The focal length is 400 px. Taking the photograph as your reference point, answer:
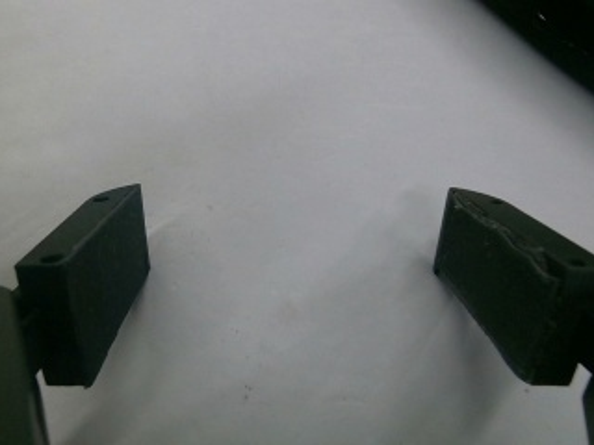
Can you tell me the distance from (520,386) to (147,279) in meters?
0.09

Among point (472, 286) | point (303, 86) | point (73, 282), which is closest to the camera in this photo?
point (73, 282)

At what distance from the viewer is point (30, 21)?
134mm

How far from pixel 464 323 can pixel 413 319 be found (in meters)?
0.01

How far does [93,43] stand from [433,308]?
0.443 feet

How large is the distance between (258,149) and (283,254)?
34 mm

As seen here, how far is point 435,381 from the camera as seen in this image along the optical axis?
0.300 ft

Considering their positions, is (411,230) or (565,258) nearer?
(565,258)

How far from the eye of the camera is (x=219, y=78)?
0.13m

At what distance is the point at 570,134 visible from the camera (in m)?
0.13

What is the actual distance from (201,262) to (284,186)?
31mm

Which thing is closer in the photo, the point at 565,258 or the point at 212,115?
the point at 565,258

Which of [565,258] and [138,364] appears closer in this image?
[565,258]

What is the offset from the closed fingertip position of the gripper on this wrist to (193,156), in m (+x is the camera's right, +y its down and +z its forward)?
(-0.031, -0.025, 0.001)

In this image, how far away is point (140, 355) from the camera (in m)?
0.09

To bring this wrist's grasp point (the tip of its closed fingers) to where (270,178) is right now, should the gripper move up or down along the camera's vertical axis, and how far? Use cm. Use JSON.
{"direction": "up", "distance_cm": 1.9}

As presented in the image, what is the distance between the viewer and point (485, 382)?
9.3 centimetres

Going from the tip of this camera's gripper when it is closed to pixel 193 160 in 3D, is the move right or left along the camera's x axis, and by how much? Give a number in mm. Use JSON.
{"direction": "left", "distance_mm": 31}

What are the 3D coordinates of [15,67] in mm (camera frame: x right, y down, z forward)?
(-92, -51, 124)

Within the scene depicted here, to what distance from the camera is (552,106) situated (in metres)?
0.14

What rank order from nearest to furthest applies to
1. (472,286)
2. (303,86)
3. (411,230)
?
(472,286) < (411,230) < (303,86)

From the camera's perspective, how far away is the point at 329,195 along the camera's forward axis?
0.366 ft

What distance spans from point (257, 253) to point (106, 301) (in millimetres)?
41

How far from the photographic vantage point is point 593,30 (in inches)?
5.76

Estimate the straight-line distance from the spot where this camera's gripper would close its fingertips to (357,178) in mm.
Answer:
24

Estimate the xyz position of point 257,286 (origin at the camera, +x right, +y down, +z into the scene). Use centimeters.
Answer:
(-1.0, 1.6, 9.8)

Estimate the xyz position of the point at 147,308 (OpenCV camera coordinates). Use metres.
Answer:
(-0.035, 0.020, 0.093)
